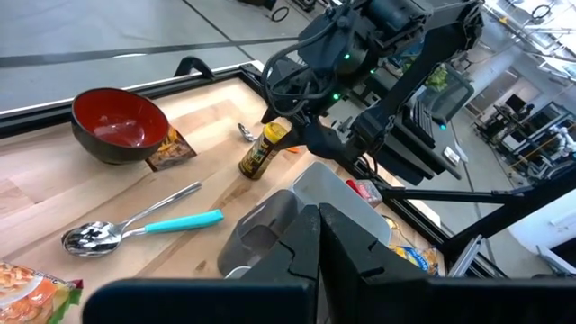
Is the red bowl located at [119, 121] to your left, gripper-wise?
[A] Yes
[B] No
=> A
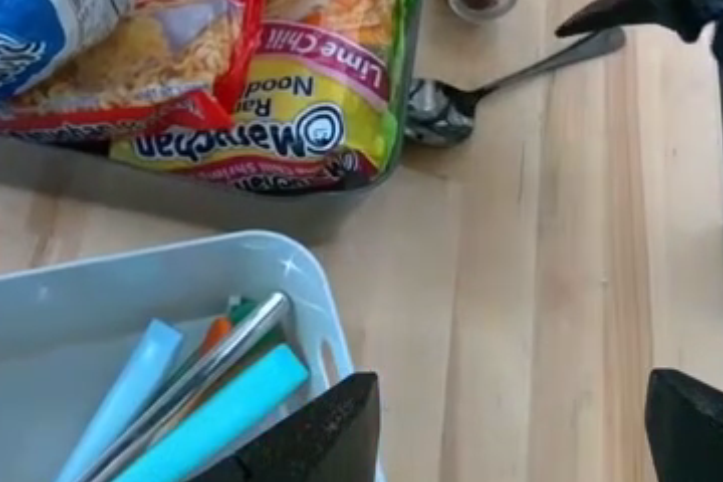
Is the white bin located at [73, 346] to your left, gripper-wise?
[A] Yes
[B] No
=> A
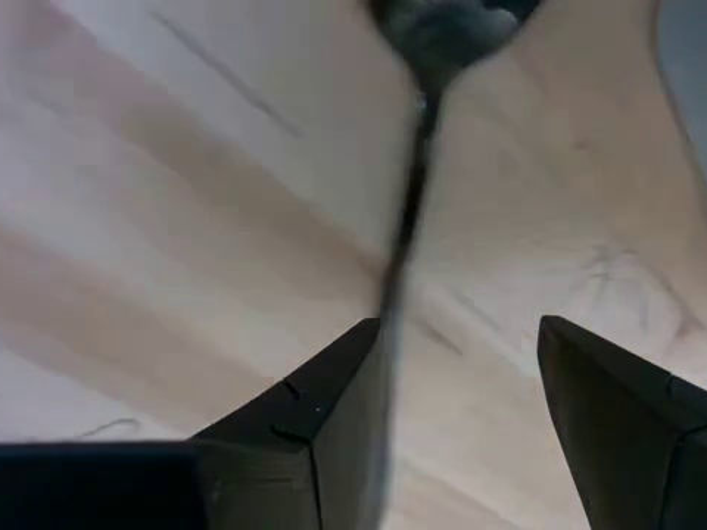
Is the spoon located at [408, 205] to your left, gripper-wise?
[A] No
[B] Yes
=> B
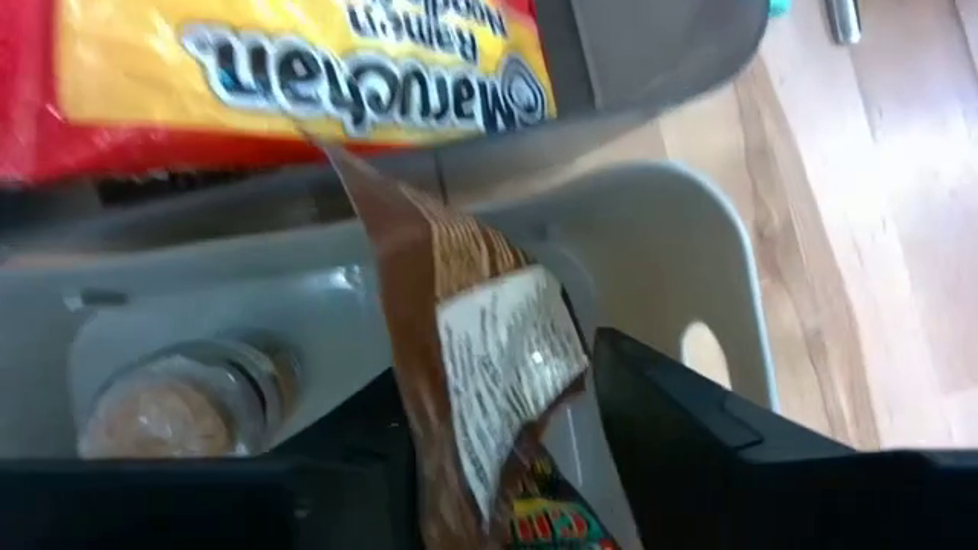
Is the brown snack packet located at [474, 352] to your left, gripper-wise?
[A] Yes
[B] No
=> A
